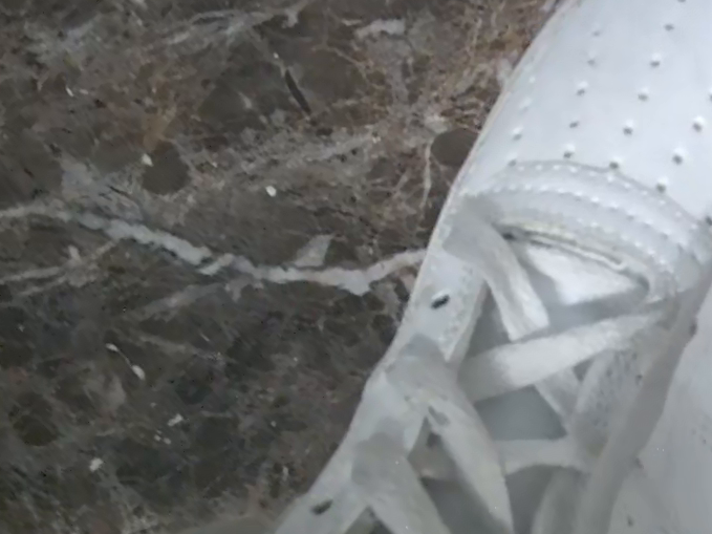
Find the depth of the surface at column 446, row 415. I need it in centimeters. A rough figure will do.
11 cm
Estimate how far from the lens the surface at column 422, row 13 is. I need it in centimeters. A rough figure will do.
23 cm
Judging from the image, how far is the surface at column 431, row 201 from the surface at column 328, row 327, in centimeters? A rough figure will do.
5 cm
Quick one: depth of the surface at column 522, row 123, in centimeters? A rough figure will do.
16 cm
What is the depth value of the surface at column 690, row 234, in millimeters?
137 mm
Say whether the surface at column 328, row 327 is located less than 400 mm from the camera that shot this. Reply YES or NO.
YES
